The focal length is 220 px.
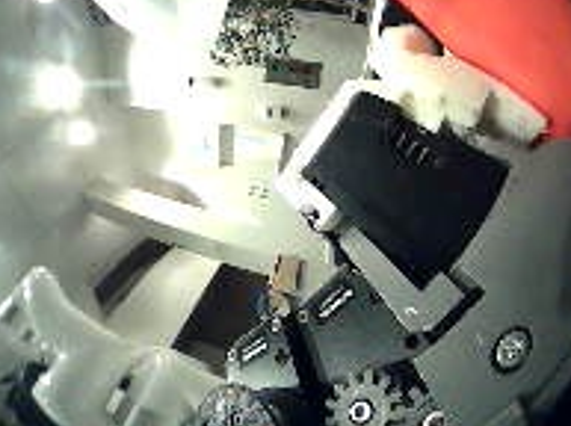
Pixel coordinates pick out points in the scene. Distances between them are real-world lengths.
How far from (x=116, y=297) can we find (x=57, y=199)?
6.588 ft

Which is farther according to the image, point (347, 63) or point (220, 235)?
point (220, 235)

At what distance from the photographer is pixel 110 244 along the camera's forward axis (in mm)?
3503

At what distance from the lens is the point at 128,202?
2791 millimetres

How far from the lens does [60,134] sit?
1950mm

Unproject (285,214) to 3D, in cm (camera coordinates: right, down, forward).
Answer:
(0.4, 2.4, 327.2)

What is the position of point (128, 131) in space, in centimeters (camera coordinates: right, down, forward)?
(-271.6, -135.8, 311.3)

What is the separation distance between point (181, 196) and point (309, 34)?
329.1 cm

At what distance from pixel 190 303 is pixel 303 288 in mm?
2134

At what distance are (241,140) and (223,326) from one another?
3014 millimetres

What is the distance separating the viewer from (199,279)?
3776 millimetres

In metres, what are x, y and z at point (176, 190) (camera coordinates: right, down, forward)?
(-1.956, -0.352, 3.737)

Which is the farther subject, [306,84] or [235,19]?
[306,84]

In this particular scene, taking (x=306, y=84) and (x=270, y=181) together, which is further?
(x=270, y=181)

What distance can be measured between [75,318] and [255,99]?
9.318 ft

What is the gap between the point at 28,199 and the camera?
5.613ft

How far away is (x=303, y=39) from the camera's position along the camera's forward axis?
2.060m

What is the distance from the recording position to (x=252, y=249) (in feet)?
8.930

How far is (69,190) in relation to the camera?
2.374m

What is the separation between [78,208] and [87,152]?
0.950m

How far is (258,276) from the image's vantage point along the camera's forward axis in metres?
4.265
